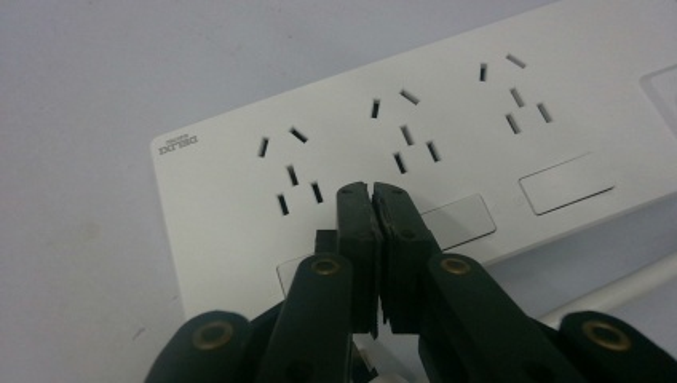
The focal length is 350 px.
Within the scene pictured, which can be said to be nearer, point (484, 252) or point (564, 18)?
point (484, 252)

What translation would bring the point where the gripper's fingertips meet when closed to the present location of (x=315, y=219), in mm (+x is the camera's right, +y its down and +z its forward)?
(-17, 1, 9)

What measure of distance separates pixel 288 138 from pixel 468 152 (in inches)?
2.62

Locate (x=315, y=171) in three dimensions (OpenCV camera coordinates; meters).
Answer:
(-0.008, -0.008, 0.127)

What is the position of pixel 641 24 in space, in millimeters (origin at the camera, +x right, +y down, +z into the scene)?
(119, -65, 135)

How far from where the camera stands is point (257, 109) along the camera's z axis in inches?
5.32

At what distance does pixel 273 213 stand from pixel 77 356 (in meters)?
0.101

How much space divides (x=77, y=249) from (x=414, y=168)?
5.79 inches

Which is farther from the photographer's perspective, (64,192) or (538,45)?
(64,192)

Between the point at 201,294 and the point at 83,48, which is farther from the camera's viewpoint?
the point at 83,48

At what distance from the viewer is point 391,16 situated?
0.174m

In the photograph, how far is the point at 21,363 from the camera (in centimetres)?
13.8

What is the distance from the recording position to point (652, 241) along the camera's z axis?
13.7 cm

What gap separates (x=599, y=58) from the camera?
132 millimetres

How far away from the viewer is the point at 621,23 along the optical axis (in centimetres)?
13.5

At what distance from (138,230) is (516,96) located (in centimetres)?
16.5

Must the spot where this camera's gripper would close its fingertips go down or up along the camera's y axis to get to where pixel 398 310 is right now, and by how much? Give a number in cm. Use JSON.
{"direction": "down", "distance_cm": 1.8}

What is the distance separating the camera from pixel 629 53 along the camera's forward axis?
131 millimetres

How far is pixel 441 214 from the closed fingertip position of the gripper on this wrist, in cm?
2.8

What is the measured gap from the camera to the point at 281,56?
0.171 m

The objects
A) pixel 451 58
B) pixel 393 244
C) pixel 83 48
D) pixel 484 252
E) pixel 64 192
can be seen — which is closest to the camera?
pixel 393 244

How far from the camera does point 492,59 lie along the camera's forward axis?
0.135m

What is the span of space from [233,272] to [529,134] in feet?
0.380

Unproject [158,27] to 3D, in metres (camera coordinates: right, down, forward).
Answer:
(-0.094, -0.086, 0.181)

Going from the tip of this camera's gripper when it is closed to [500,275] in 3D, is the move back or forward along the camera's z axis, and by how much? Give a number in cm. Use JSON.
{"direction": "forward", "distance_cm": 2.5}

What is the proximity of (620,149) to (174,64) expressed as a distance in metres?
0.195

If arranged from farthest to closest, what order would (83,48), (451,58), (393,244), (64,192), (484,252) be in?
(83,48)
(64,192)
(451,58)
(484,252)
(393,244)
